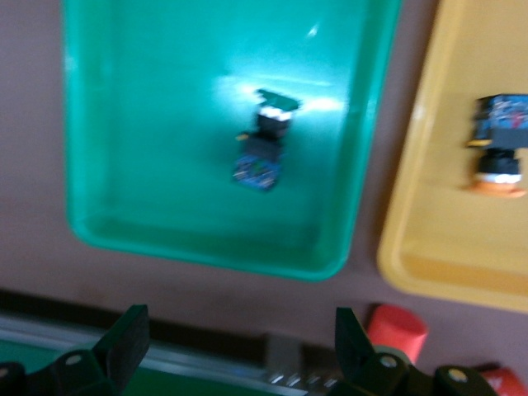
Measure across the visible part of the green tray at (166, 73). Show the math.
Physical span ≈ 25.6 cm
Edge pixels: (67, 140), (370, 140)
Span in the image = 370 - 67 = 303 px
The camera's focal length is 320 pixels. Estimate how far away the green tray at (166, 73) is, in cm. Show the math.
Depth = focal length × physical span / span in the image = 320 × 25.6 / 303 = 27.0 cm
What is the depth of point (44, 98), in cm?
28.7
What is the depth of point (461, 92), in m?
0.261
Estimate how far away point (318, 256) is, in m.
0.293
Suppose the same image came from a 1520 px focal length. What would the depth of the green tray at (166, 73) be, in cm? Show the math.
Depth = focal length × physical span / span in the image = 1520 × 25.6 / 303 = 128.4 cm
